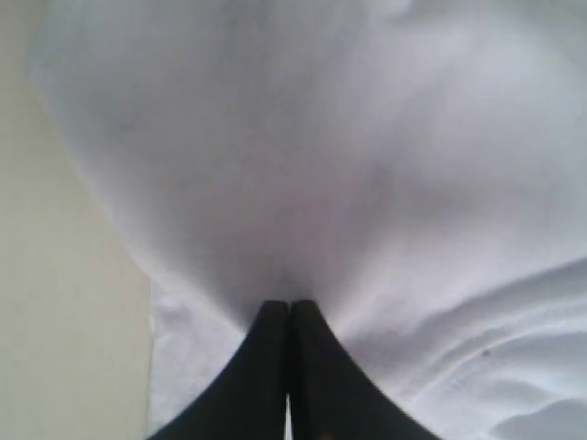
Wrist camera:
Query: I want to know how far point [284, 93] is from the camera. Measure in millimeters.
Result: That's 129 millimeters.
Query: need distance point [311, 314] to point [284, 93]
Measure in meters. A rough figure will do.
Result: 0.06 meters or so.
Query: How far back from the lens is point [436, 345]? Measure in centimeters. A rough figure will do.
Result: Point [436, 345] sits about 13 centimeters away.
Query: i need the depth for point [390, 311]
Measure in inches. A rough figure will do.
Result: It's 5 inches away.
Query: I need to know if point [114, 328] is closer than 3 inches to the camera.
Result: No
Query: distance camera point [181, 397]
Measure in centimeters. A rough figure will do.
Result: 15 centimeters, roughly.
